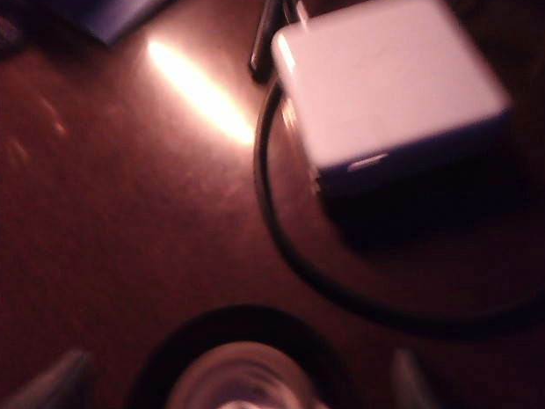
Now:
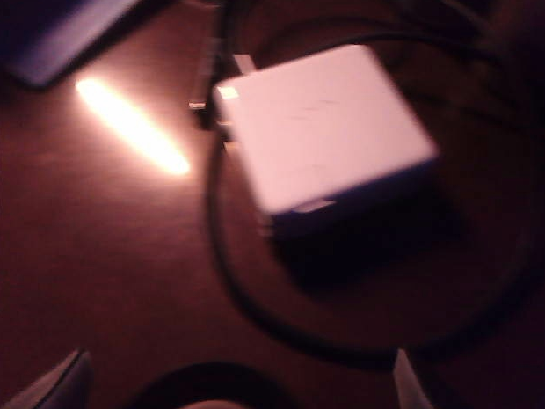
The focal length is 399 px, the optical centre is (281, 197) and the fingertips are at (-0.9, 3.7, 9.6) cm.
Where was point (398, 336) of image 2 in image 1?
[455, 304]
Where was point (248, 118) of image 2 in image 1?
[300, 68]
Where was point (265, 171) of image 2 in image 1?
[315, 123]
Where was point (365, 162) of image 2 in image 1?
[425, 116]
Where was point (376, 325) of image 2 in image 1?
[431, 290]
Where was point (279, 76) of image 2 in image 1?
[337, 24]
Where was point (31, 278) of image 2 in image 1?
[95, 220]
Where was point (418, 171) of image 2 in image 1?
[488, 127]
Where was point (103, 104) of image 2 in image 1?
[165, 59]
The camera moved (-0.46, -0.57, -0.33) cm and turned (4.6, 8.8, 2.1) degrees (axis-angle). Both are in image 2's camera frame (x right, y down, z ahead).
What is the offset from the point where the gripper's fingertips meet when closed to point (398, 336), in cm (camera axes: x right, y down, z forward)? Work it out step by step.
Same point in image 1: (455, 304)
Lens distortion: small
Without the rotation = (455, 304) rotated by (-4.6, -8.8, -2.1) degrees = (393, 327)
Shift in y = 327 - 336 = -9 px, too small to triangulate
Depth ≈ 15.9 cm
Right of the camera = (x - centre x) × depth / focal length = (398 - 281) × 15.9 / 399 = 4.7 cm
Down from the camera = (y - centre y) × depth / focal length = (336 - 197) × 15.9 / 399 = 5.5 cm
Offset = (right, down, depth) - fingertips = (4.7, 5.5, 15.9) - (-0.9, 3.7, 9.6) = (5.6, 1.8, 6.3) cm
Between the fingers? no
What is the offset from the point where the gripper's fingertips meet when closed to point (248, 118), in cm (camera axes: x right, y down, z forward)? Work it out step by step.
Same point in image 1: (300, 68)
Lens distortion: small
Without the rotation = (300, 68) rotated by (-4.6, -8.8, -2.1) degrees = (235, 103)
Shift in y = 103 - 118 = -15 px
Pixels from centre = 103 - 197 = -94 px
Depth = (focal length × move down - pixels from centre × move ahead) / shift = (399 × (-0.57) - (-94) × (-0.33)) / (-15) = (-227.43 - 31.02) / (-15) = -258.45 / (-15) = 17.2 cm
Right of the camera = (x - centre x) × depth / focal length = (248 - 281) × 17.2 / 399 = -1.4 cm
Down from the camera = (y - centre y) × depth / focal length = (118 - 197) × 17.2 / 399 = -3.4 cm
Offset = (right, down, depth) - fingertips = (-1.4, -3.4, 17.2) - (-0.9, 3.7, 9.6) = (-0.5, -7.1, 7.6) cm
Between the fingers? no
